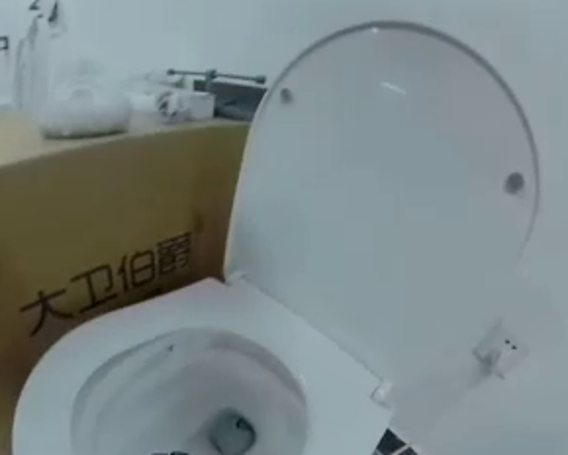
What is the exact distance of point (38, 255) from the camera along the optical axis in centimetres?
30.5

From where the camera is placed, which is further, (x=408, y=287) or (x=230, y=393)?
(x=230, y=393)

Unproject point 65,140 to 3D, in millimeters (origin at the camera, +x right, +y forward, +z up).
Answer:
(-312, 377, 155)

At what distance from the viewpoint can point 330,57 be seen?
37.2 cm

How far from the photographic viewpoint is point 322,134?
40.1 cm

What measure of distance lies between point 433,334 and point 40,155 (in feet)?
1.70

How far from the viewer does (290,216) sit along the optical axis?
44.7 centimetres

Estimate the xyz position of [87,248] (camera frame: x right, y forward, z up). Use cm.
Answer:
(-28.3, 37.3, -1.8)

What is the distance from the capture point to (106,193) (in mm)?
375

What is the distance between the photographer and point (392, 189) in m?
0.37

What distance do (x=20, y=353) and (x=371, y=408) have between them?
0.53 meters

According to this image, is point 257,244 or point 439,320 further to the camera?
point 257,244

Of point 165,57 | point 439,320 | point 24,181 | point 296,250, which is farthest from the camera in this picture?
point 165,57

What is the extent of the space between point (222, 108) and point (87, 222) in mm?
413

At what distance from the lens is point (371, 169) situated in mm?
380

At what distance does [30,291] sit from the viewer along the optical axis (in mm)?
305

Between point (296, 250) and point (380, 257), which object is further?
point (296, 250)

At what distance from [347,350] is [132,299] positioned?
38.1 centimetres

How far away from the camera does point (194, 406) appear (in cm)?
44.6

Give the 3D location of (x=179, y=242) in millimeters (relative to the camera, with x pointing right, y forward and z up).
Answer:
(-192, 540, -23)

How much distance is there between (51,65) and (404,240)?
1808 millimetres

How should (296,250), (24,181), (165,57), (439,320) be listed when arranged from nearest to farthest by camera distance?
1. (24,181)
2. (439,320)
3. (296,250)
4. (165,57)
